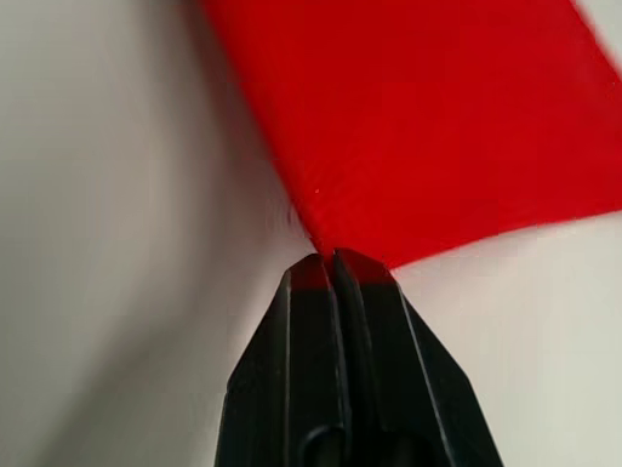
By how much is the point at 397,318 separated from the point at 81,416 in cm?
6.8

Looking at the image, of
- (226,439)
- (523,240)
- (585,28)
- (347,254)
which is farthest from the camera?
(585,28)

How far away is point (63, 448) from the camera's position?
0.301 feet

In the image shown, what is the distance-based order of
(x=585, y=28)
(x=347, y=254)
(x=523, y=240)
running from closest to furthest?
1. (x=347, y=254)
2. (x=523, y=240)
3. (x=585, y=28)

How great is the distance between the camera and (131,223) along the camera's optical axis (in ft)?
0.38

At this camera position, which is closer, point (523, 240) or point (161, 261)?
point (161, 261)

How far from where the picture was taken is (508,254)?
0.571 ft

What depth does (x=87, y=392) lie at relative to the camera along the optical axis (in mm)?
97

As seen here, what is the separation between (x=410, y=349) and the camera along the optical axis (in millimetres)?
66

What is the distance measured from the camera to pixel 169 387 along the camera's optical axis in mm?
104

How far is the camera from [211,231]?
12.3 centimetres

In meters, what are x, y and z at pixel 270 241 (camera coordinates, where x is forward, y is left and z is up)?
(0.126, 0.011, -0.002)

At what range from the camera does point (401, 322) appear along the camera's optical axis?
0.07 metres

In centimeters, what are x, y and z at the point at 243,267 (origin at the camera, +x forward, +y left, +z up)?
(12.3, 1.8, -0.9)

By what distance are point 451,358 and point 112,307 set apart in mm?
74

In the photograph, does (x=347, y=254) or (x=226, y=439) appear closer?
(x=226, y=439)

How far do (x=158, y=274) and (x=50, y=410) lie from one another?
3.5 cm

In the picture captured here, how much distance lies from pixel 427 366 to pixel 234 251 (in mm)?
70

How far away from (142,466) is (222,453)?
1.93 inches

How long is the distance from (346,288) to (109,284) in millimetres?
60

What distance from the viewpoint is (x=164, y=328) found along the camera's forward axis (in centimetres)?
10.9

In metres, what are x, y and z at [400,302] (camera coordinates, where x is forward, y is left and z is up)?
(0.073, -0.014, -0.010)
